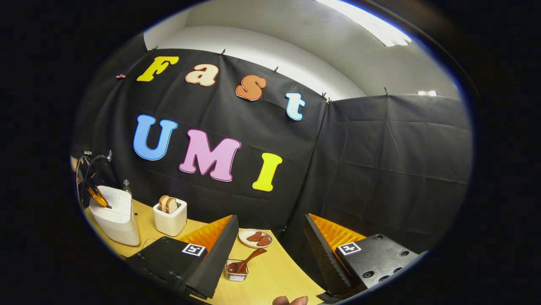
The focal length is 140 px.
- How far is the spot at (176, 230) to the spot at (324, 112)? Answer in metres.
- about 1.563 m
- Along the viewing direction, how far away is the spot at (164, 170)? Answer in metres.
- about 0.663 m
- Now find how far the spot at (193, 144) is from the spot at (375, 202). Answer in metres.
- about 1.187 m
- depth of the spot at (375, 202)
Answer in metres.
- about 0.575 m
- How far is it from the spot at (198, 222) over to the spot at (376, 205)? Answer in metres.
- about 1.090 m
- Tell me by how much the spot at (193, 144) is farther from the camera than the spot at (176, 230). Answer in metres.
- about 0.314 m
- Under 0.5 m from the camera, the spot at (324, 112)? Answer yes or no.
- no
